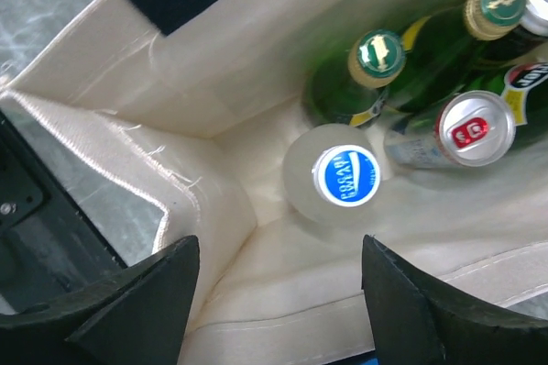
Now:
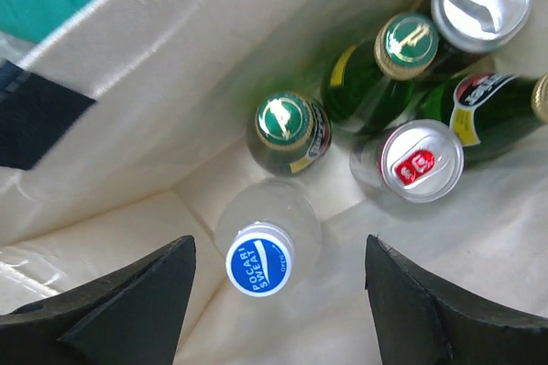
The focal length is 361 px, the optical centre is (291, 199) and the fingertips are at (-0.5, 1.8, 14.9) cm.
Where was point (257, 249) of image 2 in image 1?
[351, 160]
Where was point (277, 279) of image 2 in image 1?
[364, 191]
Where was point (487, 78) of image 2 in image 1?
[541, 65]
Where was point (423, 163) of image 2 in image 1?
[478, 130]
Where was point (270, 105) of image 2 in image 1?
[372, 39]
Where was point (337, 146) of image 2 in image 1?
[375, 123]
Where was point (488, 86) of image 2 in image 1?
[544, 70]
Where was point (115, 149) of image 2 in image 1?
[223, 49]
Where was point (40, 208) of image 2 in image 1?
[149, 87]
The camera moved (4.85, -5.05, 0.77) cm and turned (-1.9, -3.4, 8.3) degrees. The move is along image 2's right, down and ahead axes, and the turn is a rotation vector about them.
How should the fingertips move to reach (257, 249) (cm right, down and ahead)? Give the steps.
In image 1: (351, 160)
Lens distortion: small
Without the rotation = (351, 160) rotated by (1.9, 3.4, -8.3) degrees = (366, 137)
Parallax in y = 137 - 249 = -112 px
Pixels from centre = 137 - 199 = -62 px
Depth = (focal length * move down - pixels from centre * move ahead) / parallax = (361 * (-5.05) - (-62) * 0.77) / (-112) = (-1823.05 - (-47.74)) / (-112) = -1775.31 / (-112) = 15.9 cm
Right of the camera = (x - centre x) * depth / focal length = (257 - 291) * 15.9 / 361 = -1.5 cm
Down from the camera = (y - centre y) * depth / focal length = (249 - 199) * 15.9 / 361 = 2.2 cm
Offset = (right, down, depth) - fingertips = (-1.5, 2.2, 15.9) - (-0.5, 1.8, 14.9) = (-1.0, 0.4, 1.0) cm
Would the fingertips close on that exact spot? yes
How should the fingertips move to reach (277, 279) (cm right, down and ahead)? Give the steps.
In image 1: (364, 191)
Lens distortion: small
Without the rotation = (364, 191) rotated by (1.9, 3.4, -8.3) degrees = (384, 167)
Parallax in y = 167 - 279 = -112 px
Pixels from centre = 167 - 199 = -32 px
Depth = (focal length * move down - pixels from centre * move ahead) / parallax = (361 * (-5.05) - (-32) * 0.77) / (-112) = (-1823.05 - (-24.64)) / (-112) = -1798.41 / (-112) = 16.1 cm
Right of the camera = (x - centre x) * depth / focal length = (277 - 291) * 16.1 / 361 = -0.6 cm
Down from the camera = (y - centre y) * depth / focal length = (279 - 199) * 16.1 / 361 = 3.6 cm
Offset = (right, down, depth) - fingertips = (-0.6, 3.6, 16.1) - (-0.5, 1.8, 14.9) = (-0.1, 1.8, 1.2) cm
Would the fingertips close on that exact spot? no
